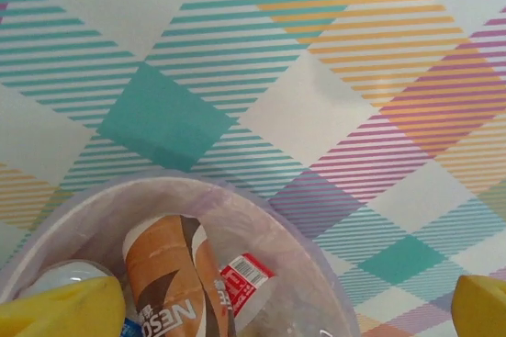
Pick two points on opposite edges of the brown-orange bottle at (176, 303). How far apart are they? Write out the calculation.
Physical size ≈ 5.6 cm
Edge pixels: (138, 314), (225, 290)
Size in the image = sqrt((225 - 138)^2 + (314 - 290)^2) = 90 px
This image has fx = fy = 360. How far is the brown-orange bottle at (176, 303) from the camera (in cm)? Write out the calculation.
Distance = focal length * physical size / size in the image = 360 * 5.6 / 90 = 22.4 cm
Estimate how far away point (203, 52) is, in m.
0.270
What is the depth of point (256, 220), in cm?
35.4
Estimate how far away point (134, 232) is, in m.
0.251
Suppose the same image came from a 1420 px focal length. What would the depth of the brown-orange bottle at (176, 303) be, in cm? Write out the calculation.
Distance = focal length * physical size / size in the image = 1420 * 5.6 / 90 = 88.4 cm
